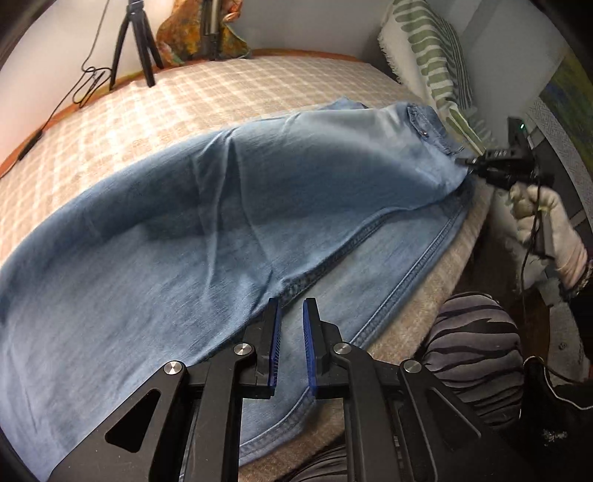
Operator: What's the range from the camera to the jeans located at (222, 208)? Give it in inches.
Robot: Approximately 6.7 in.
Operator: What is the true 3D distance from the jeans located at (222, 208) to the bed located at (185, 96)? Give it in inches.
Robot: Approximately 7.6 in.
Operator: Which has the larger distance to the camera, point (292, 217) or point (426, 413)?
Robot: Point (292, 217).
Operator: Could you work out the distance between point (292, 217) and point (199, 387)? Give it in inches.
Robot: Approximately 5.8 in.
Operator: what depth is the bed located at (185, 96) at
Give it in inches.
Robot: Approximately 8.9 in.
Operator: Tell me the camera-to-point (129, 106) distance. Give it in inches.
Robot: Approximately 7.9 in.
